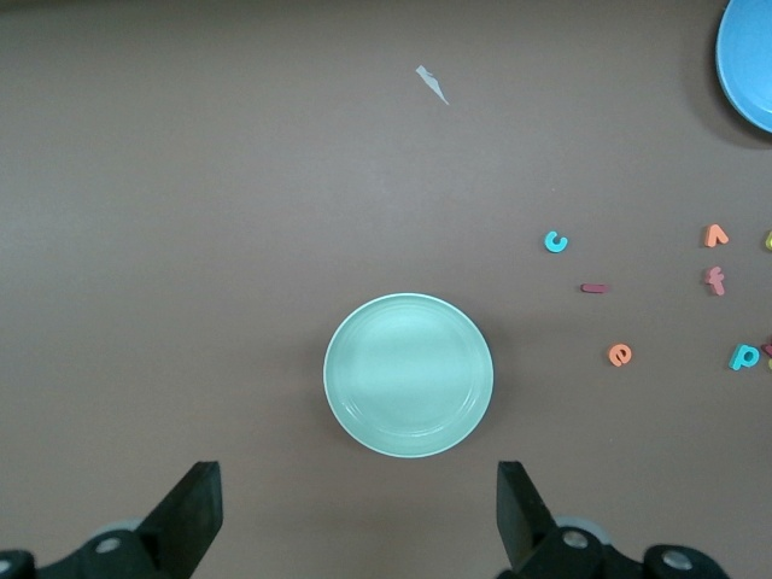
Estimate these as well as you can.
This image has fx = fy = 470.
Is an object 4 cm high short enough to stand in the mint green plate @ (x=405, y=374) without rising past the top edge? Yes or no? No.
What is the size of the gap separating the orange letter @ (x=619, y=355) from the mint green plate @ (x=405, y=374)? 14 cm.
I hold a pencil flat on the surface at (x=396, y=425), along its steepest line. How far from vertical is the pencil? 74°.
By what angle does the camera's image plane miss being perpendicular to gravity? 6°.
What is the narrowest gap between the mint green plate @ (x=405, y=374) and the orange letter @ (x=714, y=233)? 27 cm.
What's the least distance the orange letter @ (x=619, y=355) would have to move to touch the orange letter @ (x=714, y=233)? 14 cm.
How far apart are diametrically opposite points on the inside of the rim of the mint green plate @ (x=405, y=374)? 18 cm.
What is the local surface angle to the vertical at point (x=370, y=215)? 90°.
